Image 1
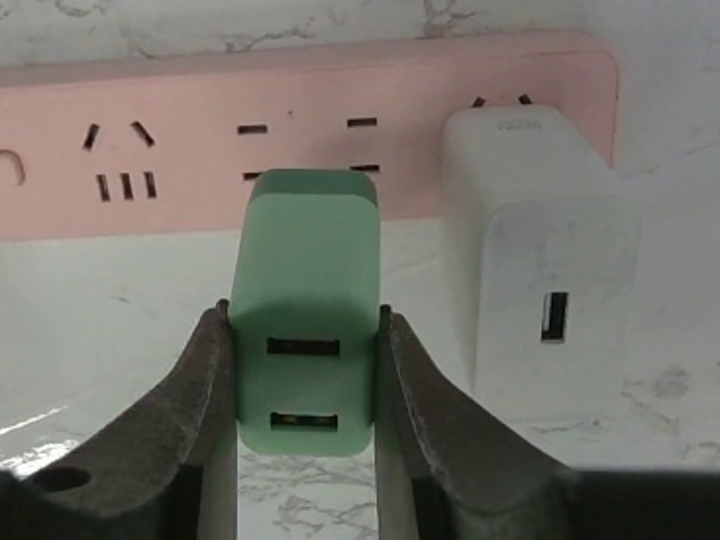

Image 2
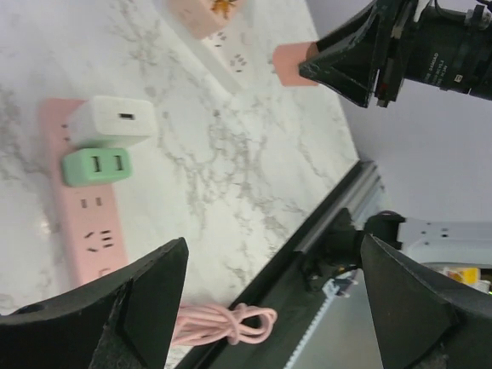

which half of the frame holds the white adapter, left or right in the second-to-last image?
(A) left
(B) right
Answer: (B)
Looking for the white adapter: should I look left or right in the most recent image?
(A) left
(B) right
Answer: (A)
